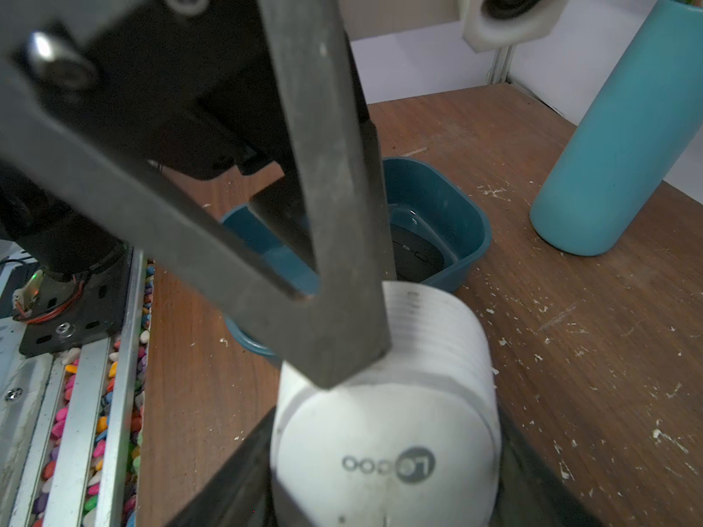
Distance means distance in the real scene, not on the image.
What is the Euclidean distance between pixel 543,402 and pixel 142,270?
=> 0.409 meters
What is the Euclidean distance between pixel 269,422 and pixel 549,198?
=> 0.355 meters
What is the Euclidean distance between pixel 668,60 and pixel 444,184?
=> 0.190 meters
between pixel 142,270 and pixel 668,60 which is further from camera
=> pixel 142,270
